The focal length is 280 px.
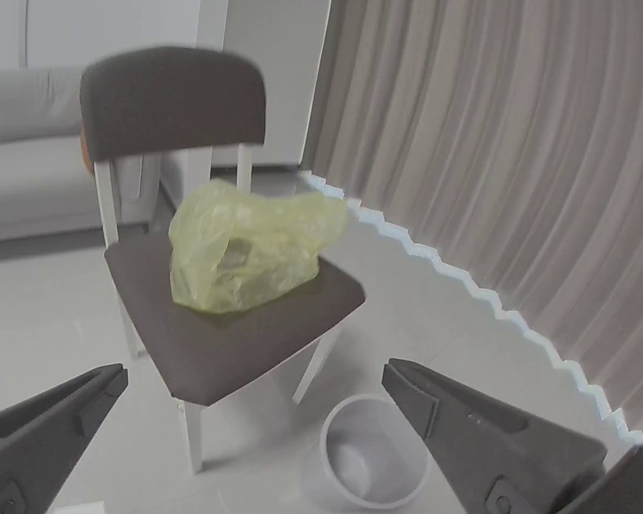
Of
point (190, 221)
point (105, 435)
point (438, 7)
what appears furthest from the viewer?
point (438, 7)

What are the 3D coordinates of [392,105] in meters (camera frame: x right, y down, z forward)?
(0.476, -0.909, 1.606)

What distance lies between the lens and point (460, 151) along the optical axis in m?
1.425

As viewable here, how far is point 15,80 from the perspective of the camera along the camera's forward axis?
616 millimetres

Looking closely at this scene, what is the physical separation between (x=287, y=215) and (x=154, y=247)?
0.811 feet

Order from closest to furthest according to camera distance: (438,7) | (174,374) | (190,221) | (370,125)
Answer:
(174,374), (190,221), (438,7), (370,125)

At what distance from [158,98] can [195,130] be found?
3.88 inches

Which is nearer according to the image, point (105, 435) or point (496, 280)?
point (105, 435)

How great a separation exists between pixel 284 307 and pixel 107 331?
0.673 metres

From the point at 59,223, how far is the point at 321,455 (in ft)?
3.883

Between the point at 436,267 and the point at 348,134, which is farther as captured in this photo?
the point at 348,134

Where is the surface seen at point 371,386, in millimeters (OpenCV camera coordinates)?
(167, 399, 857)

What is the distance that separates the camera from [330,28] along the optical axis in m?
1.771

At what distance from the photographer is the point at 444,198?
1.569 metres

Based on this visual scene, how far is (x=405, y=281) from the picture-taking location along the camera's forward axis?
136.5 centimetres

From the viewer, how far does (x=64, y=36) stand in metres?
0.784

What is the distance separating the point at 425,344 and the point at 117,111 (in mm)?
1166

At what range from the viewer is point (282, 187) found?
1.920m

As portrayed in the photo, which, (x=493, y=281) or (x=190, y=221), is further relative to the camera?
(x=493, y=281)

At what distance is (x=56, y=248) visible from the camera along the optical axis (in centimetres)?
84.4

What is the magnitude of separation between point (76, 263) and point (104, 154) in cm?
81.3

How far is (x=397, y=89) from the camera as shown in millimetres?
1549

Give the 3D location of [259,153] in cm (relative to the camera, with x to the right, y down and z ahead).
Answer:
(-45.4, -79.5, 202.5)
